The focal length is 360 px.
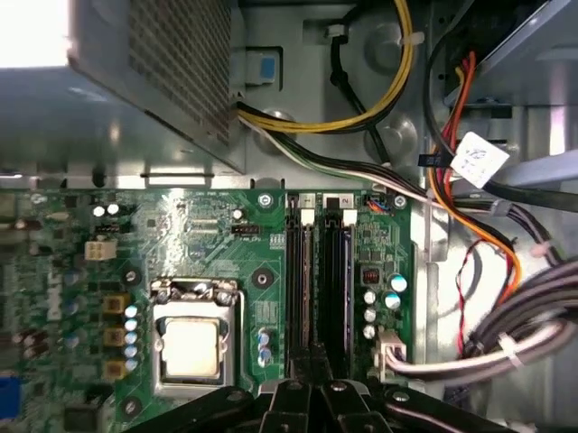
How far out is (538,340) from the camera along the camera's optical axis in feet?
0.40

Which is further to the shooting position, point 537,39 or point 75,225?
point 75,225

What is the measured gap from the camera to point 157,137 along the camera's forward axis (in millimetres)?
109

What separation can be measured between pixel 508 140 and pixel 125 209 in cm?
21.5

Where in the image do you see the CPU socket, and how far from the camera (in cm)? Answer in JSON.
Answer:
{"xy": [194, 346], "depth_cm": 19.3}

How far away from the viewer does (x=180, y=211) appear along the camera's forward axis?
0.656 ft

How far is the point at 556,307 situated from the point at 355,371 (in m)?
0.10

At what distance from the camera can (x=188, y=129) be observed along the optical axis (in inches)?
4.46

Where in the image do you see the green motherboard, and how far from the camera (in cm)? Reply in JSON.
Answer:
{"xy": [209, 244], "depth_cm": 19.8}

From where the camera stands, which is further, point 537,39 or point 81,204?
point 81,204

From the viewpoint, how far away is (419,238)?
0.20 meters

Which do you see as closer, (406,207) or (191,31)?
(191,31)

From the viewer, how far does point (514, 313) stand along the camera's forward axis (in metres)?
0.13

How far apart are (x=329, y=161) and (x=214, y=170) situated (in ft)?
0.20

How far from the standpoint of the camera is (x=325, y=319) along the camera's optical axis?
0.599 ft

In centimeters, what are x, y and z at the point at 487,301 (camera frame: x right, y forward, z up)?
(11.4, 20.2, -4.6)

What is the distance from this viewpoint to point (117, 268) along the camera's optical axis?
0.20m

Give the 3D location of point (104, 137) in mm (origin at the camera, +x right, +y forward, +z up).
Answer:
(-56, 109, 25)

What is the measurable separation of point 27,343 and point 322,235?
17.2 cm
